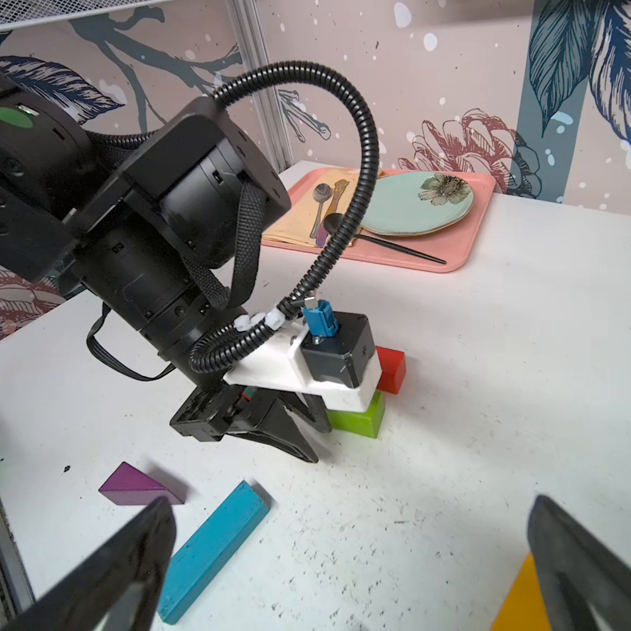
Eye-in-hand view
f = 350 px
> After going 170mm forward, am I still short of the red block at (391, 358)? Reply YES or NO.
YES.
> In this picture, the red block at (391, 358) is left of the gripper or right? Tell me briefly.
From what I can see, right.
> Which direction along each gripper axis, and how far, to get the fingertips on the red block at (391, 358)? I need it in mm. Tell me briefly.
Move 36mm to the right, 103mm down and 226mm forward.
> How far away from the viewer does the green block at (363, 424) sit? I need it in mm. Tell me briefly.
Its depth is about 313mm.
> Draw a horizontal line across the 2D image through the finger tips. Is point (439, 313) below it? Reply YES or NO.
NO.
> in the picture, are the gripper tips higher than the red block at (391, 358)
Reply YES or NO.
NO.
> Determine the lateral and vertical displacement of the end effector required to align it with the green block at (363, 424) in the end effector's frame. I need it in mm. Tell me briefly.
Move 8mm to the right and 134mm down.
